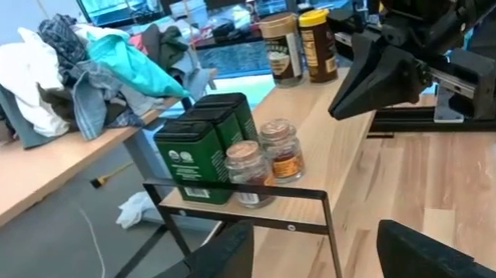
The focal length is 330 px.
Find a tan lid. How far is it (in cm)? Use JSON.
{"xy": [277, 25], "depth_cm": 51.4}
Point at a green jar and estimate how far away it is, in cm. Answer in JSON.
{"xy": [188, 144], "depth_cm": 29.5}
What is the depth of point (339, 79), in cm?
55.6
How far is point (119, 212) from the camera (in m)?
2.10
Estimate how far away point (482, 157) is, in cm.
54.1
